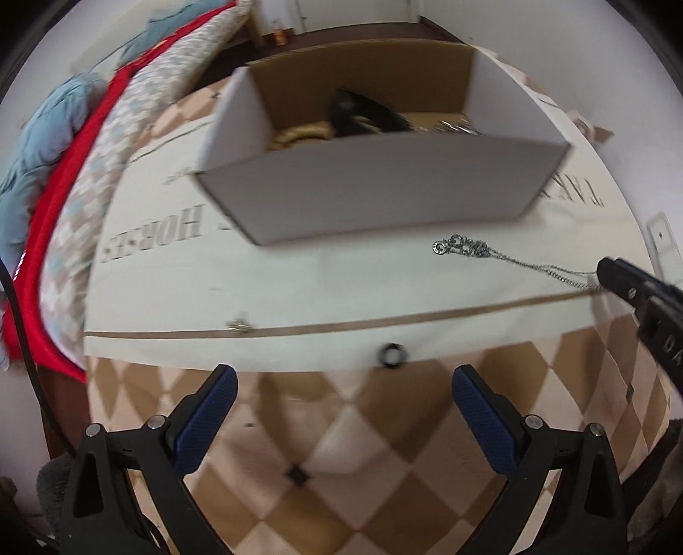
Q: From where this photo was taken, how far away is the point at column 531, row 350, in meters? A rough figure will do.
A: approximately 0.12 metres
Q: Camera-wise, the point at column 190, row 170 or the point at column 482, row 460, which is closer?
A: the point at column 482, row 460
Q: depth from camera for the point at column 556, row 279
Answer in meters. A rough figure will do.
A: approximately 0.13 metres
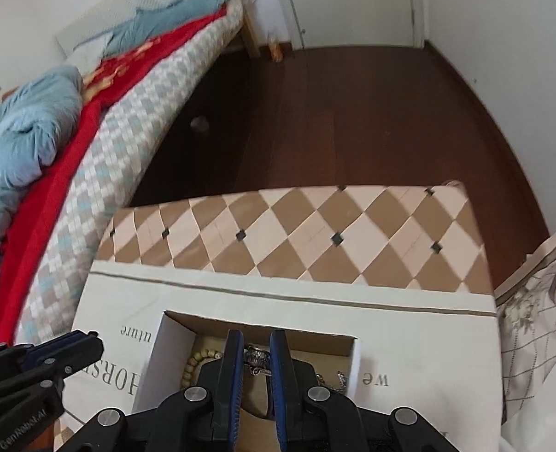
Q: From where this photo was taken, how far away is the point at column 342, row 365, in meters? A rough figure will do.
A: approximately 0.24 metres
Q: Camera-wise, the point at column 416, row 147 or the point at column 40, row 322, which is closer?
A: the point at column 40, row 322
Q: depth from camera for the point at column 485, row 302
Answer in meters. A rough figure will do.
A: approximately 0.24 metres
